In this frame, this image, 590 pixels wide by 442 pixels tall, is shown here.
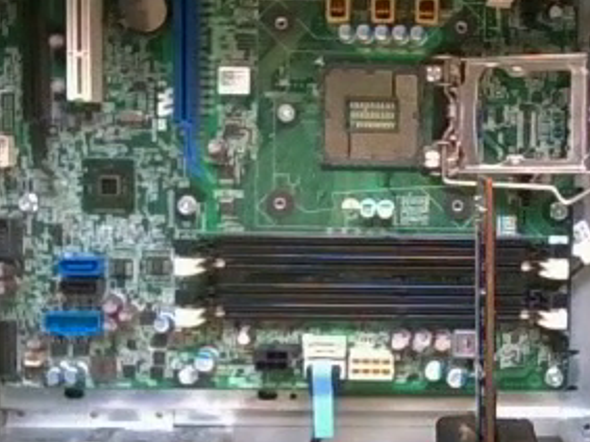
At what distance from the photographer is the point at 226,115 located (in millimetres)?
356

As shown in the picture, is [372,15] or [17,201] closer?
[372,15]

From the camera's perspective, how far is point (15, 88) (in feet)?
1.201

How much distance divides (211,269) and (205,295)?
1.1 centimetres

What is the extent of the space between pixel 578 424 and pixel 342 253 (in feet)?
0.424

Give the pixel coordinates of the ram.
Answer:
(482,295)

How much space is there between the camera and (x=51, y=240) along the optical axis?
36.9 cm

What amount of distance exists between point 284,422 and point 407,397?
5.8 centimetres

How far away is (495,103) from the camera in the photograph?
1.118 ft

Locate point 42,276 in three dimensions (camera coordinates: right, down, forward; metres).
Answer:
(-0.106, 0.024, 0.371)

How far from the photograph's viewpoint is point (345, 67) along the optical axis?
346 mm

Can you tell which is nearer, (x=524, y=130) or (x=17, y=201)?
(x=524, y=130)

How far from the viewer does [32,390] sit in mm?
383

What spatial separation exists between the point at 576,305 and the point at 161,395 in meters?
0.189

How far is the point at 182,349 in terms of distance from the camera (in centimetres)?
36.6

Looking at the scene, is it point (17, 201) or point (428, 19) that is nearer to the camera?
point (428, 19)

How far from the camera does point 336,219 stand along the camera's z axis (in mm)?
354

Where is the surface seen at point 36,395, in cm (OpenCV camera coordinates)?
(-11.2, 7.7, 38.3)
